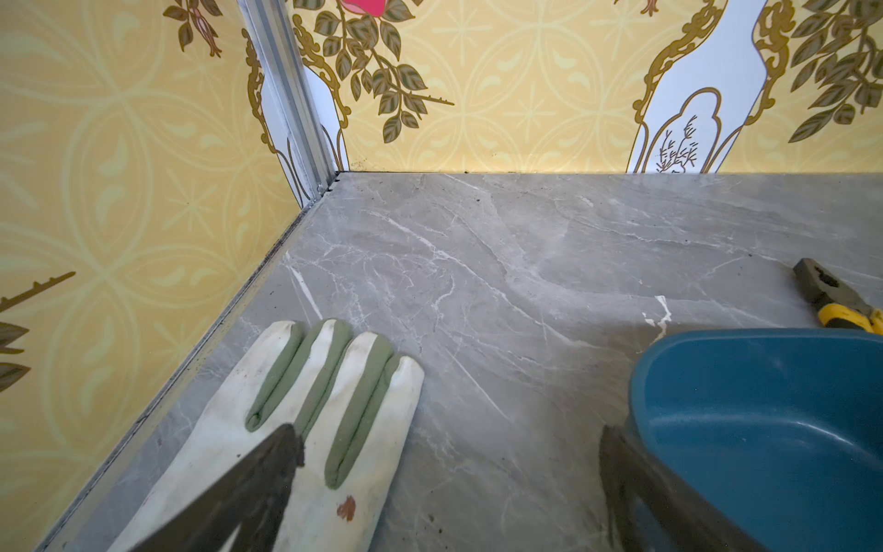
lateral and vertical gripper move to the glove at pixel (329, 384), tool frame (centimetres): 8.0 left / 7.8 down
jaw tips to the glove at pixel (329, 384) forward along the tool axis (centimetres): 9.5
